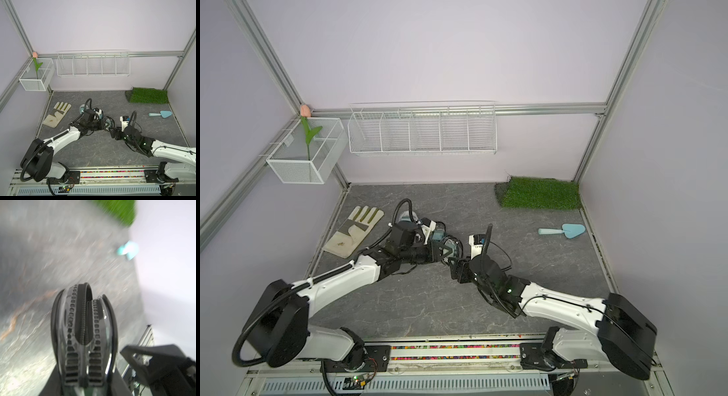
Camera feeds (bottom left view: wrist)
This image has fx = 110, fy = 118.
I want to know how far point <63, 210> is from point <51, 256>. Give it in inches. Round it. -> Estimated: 5in.
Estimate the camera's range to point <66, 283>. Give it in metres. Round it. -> Looks like 0.24m.
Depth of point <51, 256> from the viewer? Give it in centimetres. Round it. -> Maybe 21cm.
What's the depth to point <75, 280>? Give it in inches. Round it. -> Estimated at 10in.
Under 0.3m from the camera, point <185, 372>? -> yep
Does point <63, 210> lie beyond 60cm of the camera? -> nope
